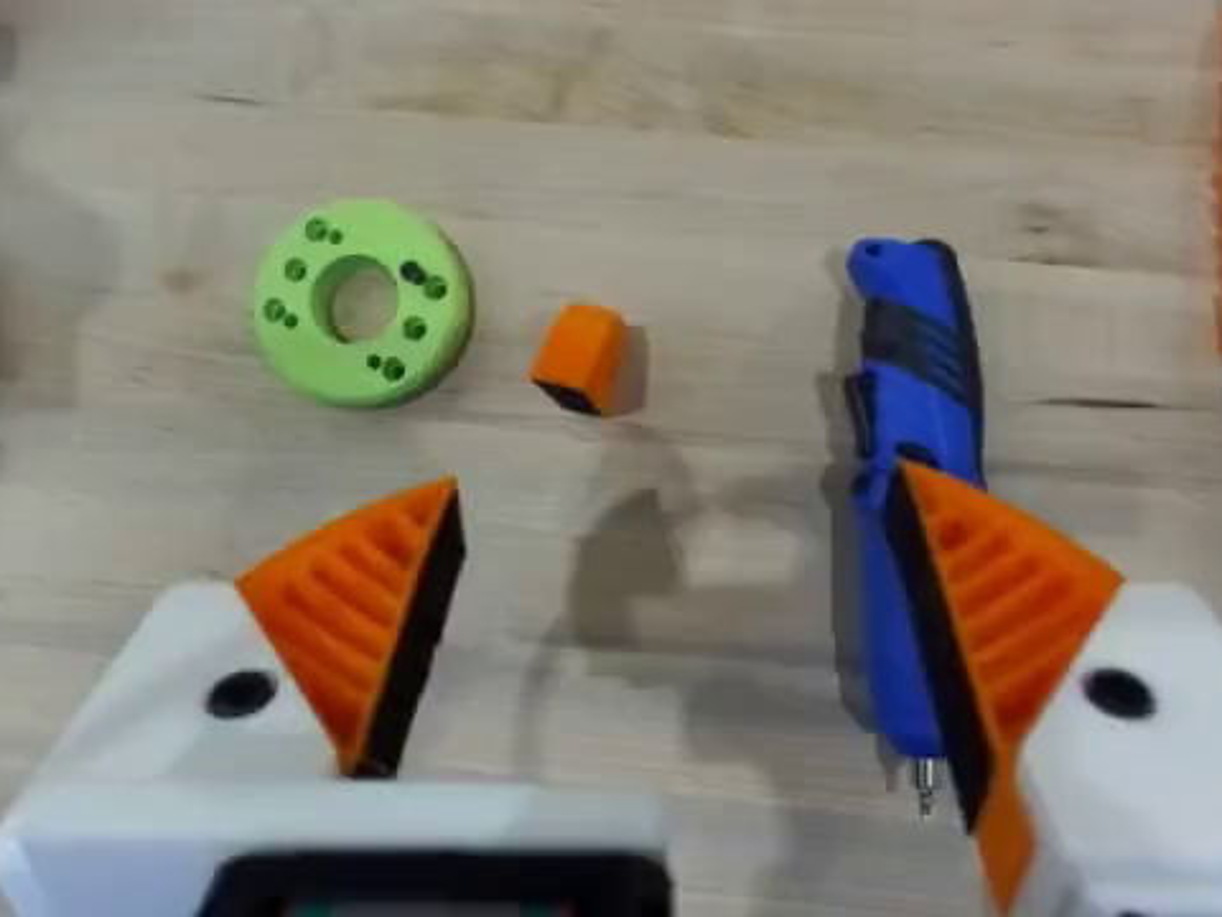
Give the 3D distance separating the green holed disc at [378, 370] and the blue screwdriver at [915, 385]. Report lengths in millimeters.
220
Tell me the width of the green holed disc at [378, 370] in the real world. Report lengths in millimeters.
91
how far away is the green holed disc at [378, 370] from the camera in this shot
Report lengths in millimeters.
393
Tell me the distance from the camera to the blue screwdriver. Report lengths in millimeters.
363
